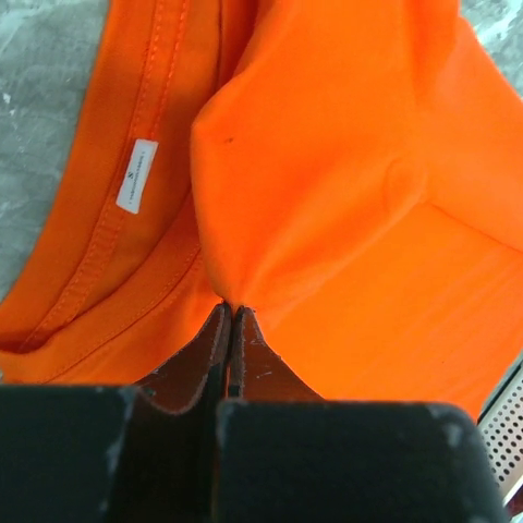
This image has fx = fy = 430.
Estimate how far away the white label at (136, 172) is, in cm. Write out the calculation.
Actual span ≈ 2.7 cm
Opposite edges: (126, 210), (146, 141)
Apparent span = √((146 - 126)² + (210 - 141)²) = 72 px
Depth = focal length × actual span / apparent span = 430 × 2.7 / 72 = 16.1 cm
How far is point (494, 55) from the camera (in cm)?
26.6
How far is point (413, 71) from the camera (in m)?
0.227
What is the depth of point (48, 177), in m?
0.161
